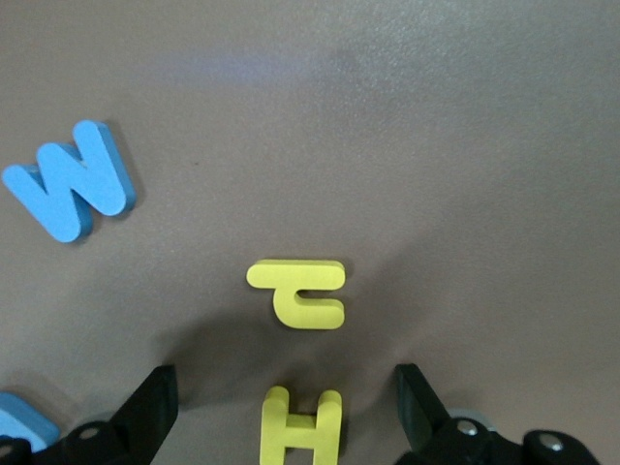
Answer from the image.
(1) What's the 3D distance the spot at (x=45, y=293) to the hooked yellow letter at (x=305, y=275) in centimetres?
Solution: 10.1 cm.
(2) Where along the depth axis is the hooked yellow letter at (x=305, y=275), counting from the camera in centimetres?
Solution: 12.9 cm.
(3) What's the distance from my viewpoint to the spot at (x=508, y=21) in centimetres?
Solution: 12.1 cm.
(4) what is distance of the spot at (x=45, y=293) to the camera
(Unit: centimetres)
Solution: 14.2 cm.
